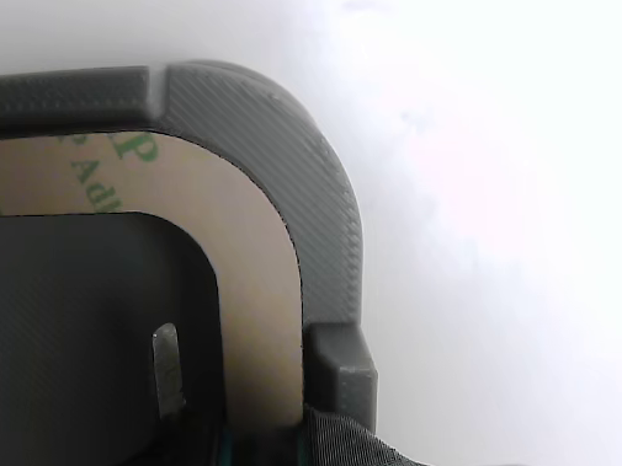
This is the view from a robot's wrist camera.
> How far from the surface at x=265, y=19 is the surface at x=490, y=221?
1: 70 mm
2: 146 mm
1
> Any idea how far the surface at x=554, y=371 is from the surface at x=549, y=213?
1: 60 mm
2: 87 mm
3: 41 mm
3
> Give an estimate of the distance between the surface at x=403, y=312 and the surface at x=96, y=12.
1: 100 mm
2: 64 mm
3: 26 mm
4: 40 mm
1
> i need the depth for the surface at x=260, y=5
1: 183 mm
2: 108 mm
1
